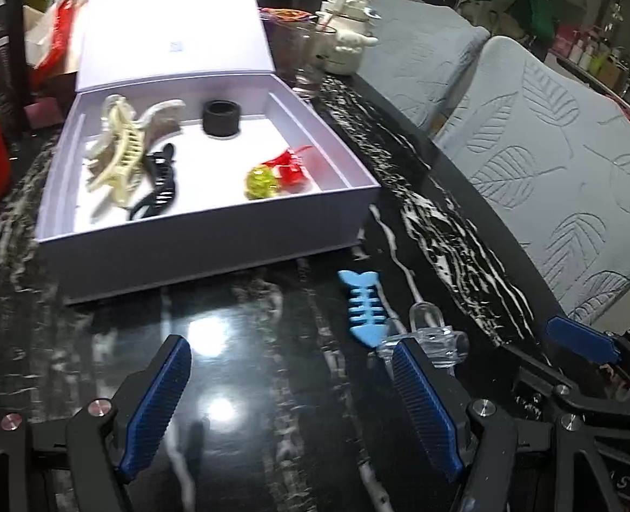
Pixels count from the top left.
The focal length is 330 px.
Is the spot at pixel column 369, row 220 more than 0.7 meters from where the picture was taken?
no
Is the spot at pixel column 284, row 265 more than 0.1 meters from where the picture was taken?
yes
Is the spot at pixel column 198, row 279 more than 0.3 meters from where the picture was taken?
no
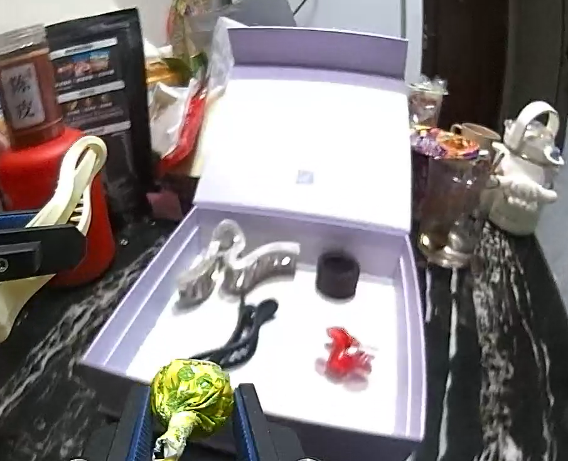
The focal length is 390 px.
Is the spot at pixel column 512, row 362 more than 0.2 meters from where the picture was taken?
yes
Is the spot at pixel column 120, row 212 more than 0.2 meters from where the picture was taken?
yes
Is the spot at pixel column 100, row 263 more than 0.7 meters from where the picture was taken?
no
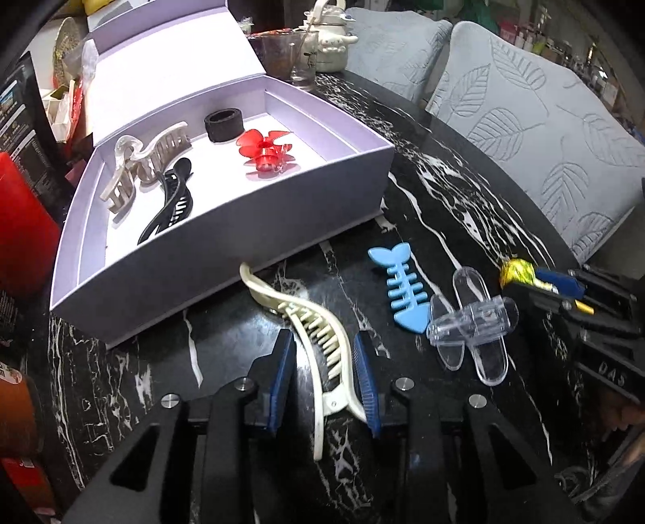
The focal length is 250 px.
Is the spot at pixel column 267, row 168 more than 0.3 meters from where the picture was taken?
no
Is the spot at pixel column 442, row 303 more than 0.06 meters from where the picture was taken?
yes
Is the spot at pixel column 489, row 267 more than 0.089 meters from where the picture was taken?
yes
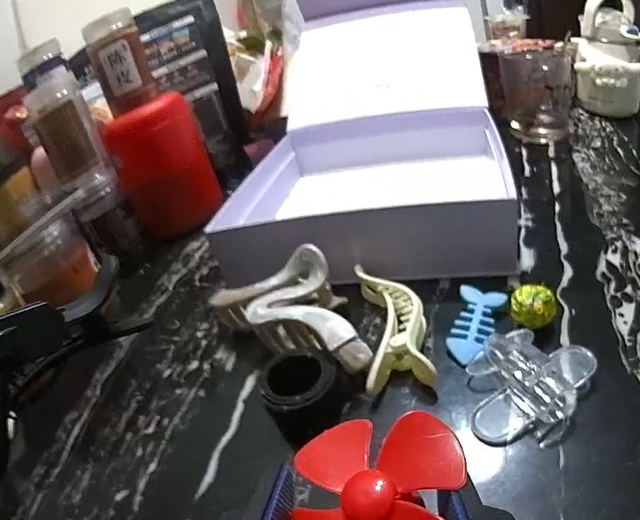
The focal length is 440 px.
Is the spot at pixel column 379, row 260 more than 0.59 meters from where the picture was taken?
no
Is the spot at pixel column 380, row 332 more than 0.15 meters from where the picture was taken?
yes
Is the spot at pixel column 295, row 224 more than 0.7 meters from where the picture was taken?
no
